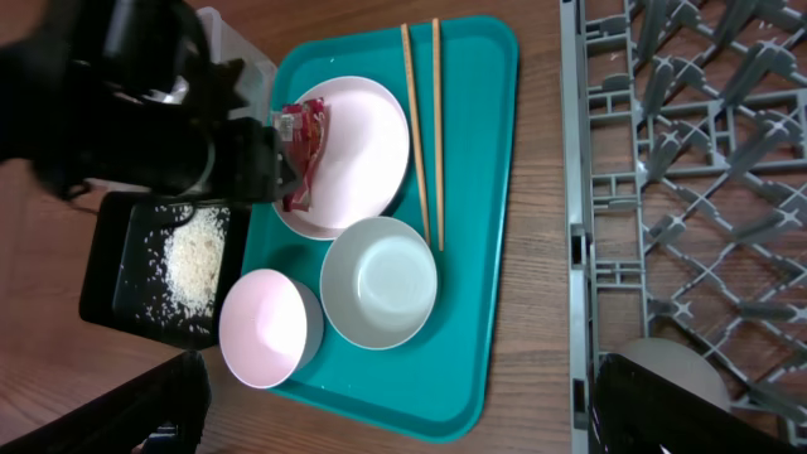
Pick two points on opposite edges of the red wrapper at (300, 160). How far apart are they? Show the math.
Real size ≈ 12.5 cm
Edges: (300, 104), (300, 209)
Size in pixels = 209 − 104 = 105 px
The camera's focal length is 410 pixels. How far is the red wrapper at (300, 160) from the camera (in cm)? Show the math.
Distance from the camera = focal length × real size / size in pixels = 410 × 12.5 / 105 = 48.8 cm
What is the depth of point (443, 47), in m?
0.436
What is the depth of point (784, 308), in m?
0.236
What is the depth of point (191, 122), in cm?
28.9
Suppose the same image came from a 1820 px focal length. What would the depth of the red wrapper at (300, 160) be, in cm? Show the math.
Distance from the camera = focal length × real size / size in pixels = 1820 × 12.5 / 105 = 216.7 cm
